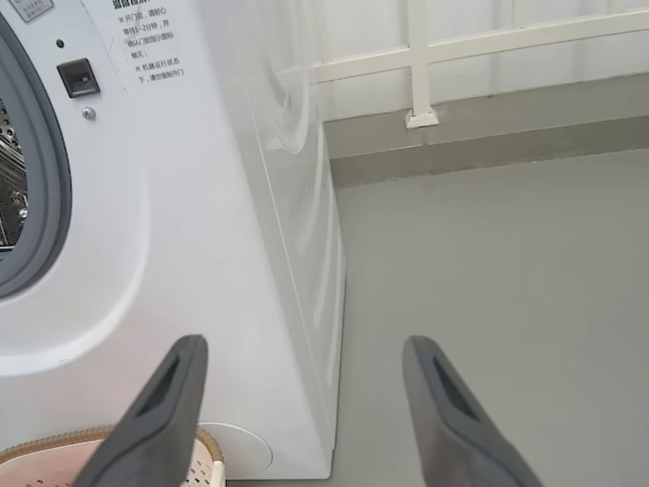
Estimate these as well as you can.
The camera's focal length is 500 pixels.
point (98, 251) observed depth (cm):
39.4
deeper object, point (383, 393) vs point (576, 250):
point (576, 250)
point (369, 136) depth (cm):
126.6
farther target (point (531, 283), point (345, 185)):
point (345, 185)
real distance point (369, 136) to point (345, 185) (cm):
14.2
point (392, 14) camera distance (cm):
120.8
